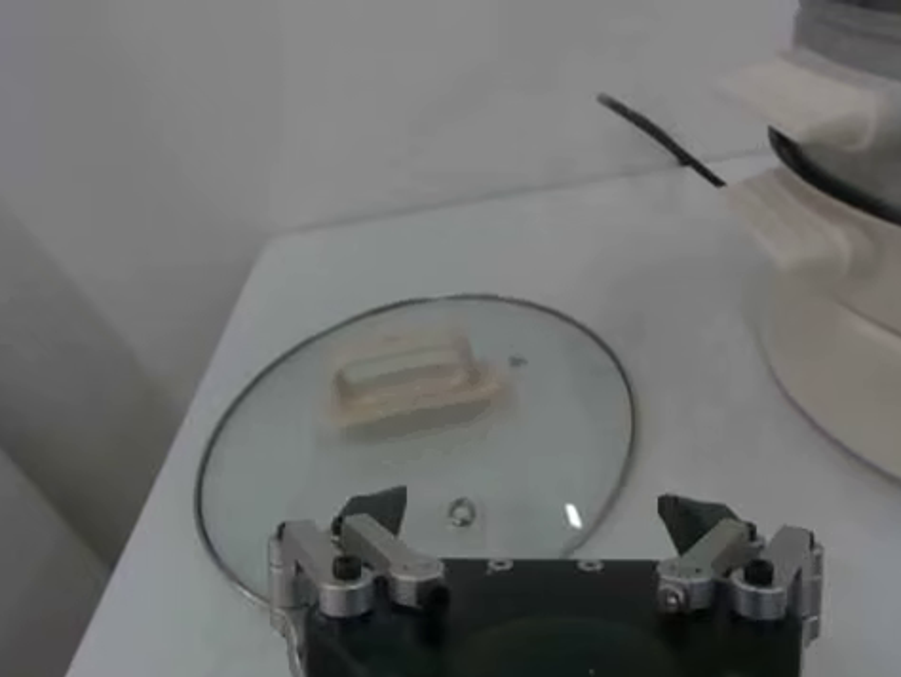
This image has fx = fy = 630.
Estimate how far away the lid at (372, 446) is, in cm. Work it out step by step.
Real size ≈ 28.0 cm
Edges: (196, 474), (632, 405)
Size in the image = √((632 - 196)² + (474 - 405)²) = 441 px
Depth = focal length · real size / size in the image = 630 · 28.0 / 441 = 40.0 cm
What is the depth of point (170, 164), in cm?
59.8
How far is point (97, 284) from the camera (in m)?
0.661
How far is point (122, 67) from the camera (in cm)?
54.3
